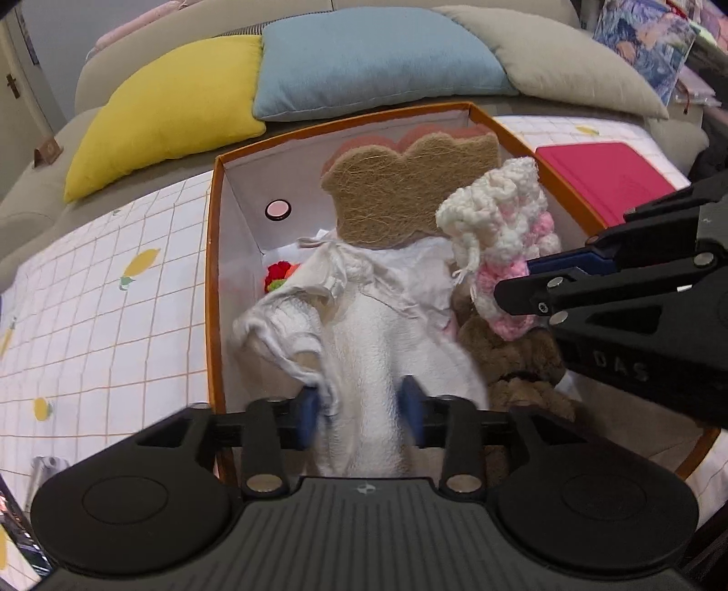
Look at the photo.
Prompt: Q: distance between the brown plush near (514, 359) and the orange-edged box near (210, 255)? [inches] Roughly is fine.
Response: roughly 7 inches

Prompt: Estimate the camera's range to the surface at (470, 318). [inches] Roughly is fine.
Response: roughly 7 inches

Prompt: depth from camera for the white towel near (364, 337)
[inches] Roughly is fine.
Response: roughly 6 inches

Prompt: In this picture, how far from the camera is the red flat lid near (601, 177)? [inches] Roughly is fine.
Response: roughly 7 inches

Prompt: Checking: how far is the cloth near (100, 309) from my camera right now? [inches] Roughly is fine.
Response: roughly 12 inches

